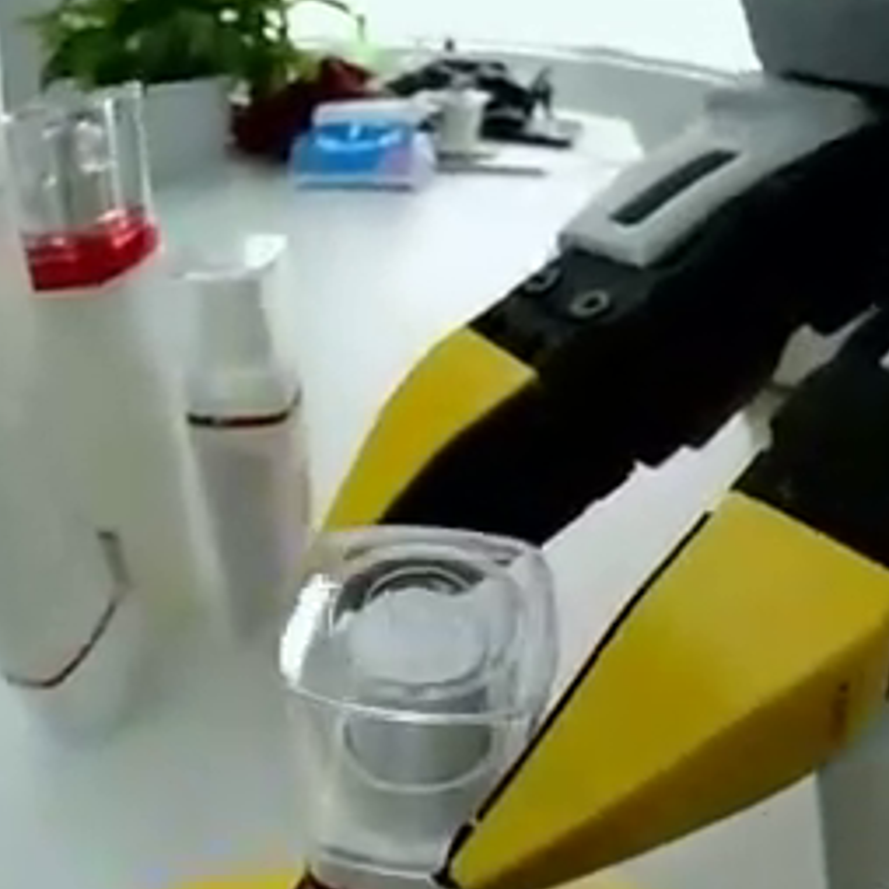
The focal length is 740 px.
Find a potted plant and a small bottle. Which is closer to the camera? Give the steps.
Potted plant: at (187, 22), depth ≈ 64.1 cm
Small bottle: at (239, 390), depth ≈ 17.4 cm
Comparison: 17.4 < 64.1
Closer to the camera: small bottle
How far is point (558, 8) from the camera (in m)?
1.641
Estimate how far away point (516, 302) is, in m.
0.101
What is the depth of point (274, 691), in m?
0.219
